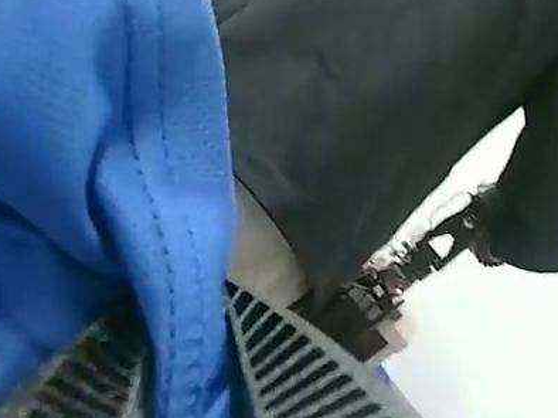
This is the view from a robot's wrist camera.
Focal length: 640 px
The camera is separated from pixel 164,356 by 11 centimetres.
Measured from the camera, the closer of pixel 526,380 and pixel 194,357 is pixel 194,357.
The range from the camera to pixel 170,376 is 11 centimetres.
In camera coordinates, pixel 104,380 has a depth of 10 centimetres.
